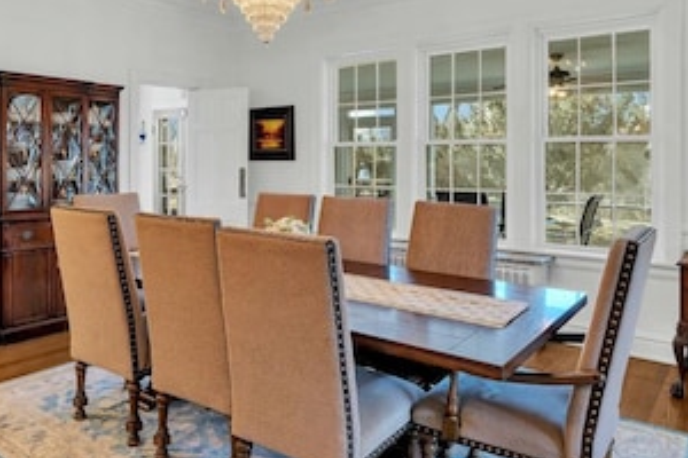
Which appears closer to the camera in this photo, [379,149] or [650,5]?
[650,5]

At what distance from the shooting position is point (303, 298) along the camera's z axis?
1925 millimetres

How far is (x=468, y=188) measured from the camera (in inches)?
196

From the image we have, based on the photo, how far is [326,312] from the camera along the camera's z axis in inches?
75.1

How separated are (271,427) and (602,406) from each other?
3.52ft

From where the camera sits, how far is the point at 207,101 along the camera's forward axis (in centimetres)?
585

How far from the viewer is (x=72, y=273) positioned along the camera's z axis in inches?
111

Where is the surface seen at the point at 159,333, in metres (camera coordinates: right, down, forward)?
(-0.77, 0.41, 2.48)

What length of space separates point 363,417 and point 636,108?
127 inches

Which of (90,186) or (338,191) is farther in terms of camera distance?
(338,191)

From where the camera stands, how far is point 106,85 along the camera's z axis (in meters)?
4.72

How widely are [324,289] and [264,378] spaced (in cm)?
46

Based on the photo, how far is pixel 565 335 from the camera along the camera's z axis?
4478 mm

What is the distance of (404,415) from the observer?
2.32 meters

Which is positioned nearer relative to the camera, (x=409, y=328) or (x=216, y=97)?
(x=409, y=328)

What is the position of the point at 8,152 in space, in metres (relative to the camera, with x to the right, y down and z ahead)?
(-2.41, -0.55, 4.08)

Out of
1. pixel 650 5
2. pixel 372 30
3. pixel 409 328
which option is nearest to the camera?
pixel 409 328

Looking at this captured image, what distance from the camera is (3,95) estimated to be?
157 inches

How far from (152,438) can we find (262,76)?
3.92 meters

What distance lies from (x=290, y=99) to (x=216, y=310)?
12.4 ft

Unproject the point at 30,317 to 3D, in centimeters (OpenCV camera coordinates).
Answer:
(-228, 62, 428)

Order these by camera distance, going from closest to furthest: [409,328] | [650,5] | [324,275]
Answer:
[324,275] → [409,328] → [650,5]

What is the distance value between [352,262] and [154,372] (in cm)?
144
